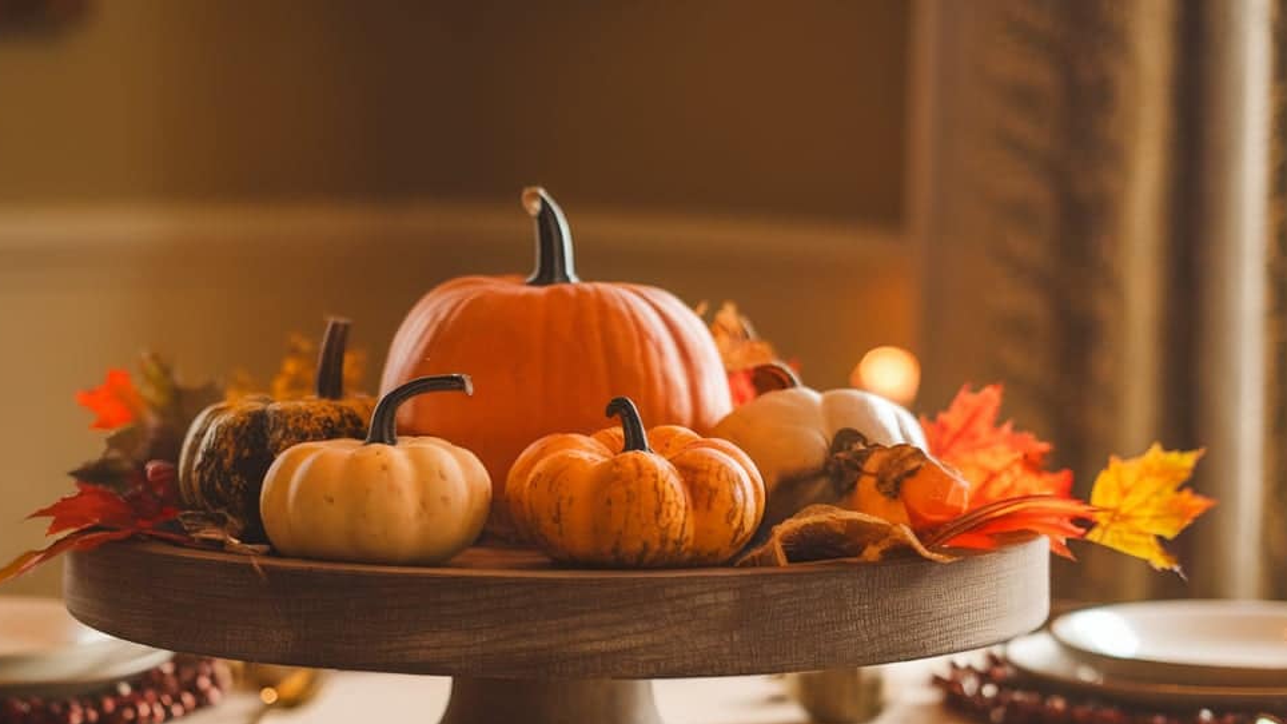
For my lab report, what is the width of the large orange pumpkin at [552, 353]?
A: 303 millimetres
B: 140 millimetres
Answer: B
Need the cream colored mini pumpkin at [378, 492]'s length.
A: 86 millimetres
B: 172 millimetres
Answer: A
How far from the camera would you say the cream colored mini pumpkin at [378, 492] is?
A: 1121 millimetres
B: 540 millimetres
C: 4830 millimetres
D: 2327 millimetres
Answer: A
